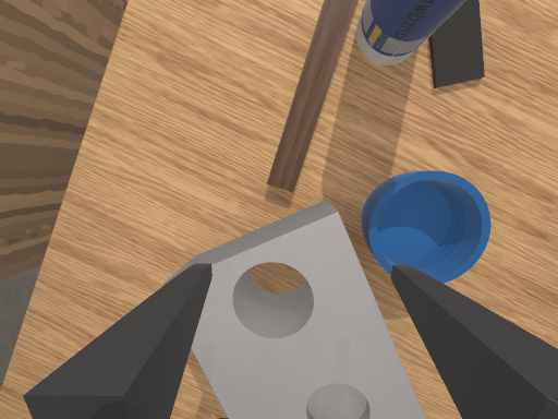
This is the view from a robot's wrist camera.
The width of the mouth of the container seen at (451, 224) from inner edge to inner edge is 0.061 m.
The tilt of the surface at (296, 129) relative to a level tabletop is 0°.
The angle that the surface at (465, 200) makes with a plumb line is 2°.
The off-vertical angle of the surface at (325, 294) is 90°.
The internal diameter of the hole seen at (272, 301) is 0.046 m.
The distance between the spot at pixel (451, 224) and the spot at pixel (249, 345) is 0.158 m.
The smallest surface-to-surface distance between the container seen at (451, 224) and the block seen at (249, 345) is 0.011 m.
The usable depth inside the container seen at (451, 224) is 0.029 m.
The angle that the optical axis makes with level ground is 80°.
